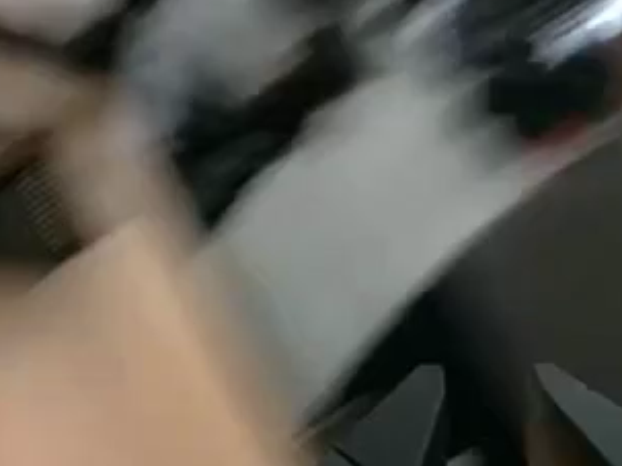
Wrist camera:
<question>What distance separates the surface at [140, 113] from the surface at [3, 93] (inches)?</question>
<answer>4.7 inches.</answer>
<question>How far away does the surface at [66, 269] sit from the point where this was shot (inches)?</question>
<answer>19.2 inches.</answer>
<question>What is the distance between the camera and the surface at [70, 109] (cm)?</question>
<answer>64.5 centimetres.</answer>
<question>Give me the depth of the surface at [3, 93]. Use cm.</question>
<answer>60.3 centimetres.</answer>
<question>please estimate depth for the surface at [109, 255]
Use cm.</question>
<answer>52.6 centimetres.</answer>
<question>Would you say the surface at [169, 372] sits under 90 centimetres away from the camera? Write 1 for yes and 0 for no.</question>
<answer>1</answer>
